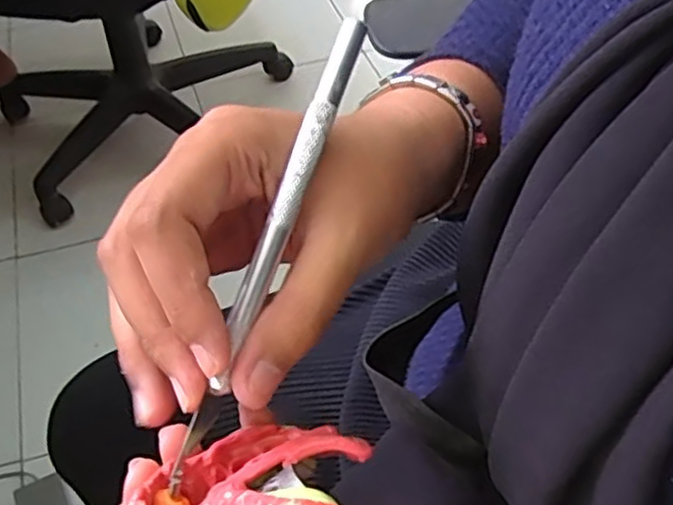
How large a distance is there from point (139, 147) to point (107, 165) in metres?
0.08

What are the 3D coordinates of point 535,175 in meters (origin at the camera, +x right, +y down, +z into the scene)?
(0.052, -0.020, 0.190)

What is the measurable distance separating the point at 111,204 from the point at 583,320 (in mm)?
1164

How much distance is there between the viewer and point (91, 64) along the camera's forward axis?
1.52m

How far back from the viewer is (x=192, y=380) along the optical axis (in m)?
0.19

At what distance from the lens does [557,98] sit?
0.18m

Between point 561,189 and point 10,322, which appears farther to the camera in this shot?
point 10,322

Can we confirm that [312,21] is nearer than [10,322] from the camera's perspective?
No

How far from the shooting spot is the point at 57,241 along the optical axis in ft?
3.88

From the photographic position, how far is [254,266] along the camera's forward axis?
19.7 cm

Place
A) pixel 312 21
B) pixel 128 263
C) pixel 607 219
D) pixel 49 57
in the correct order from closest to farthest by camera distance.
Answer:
pixel 607 219, pixel 128 263, pixel 49 57, pixel 312 21

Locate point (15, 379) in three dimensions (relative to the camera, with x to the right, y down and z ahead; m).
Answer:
(-0.487, 0.193, 1.016)

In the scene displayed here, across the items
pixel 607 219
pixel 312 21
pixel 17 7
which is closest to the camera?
pixel 607 219

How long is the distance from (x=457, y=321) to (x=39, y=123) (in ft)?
4.19

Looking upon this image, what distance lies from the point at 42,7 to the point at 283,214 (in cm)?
94.7

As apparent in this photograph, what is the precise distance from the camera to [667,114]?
0.15 meters

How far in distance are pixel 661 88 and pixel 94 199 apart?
1177 mm

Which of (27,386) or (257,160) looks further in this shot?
(27,386)

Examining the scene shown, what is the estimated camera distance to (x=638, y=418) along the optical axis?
0.534 feet

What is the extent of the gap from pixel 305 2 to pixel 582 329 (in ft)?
5.53

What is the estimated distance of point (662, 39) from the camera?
15.6cm

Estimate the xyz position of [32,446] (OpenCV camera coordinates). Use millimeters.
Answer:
(-426, 272, 938)

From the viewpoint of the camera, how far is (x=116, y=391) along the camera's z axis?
2.419 feet
